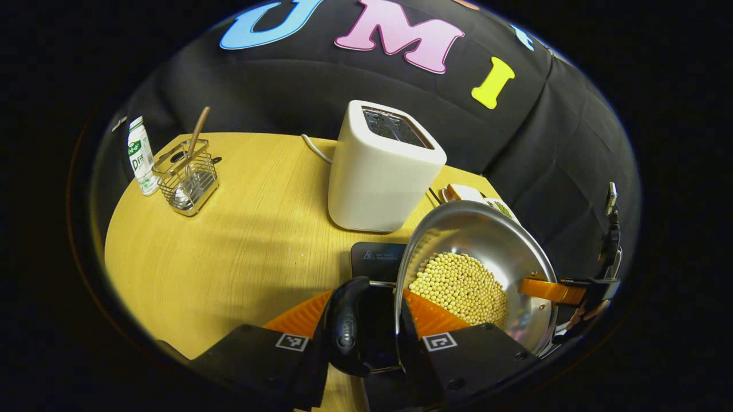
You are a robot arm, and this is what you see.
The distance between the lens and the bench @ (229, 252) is 0.196 meters.
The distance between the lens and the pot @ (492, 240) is 0.219 meters.
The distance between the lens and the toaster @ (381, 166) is 0.195 meters.
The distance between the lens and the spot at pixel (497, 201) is 0.446 meters.
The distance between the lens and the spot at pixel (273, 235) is 0.239 meters.
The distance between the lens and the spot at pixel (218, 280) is 0.162 meters.
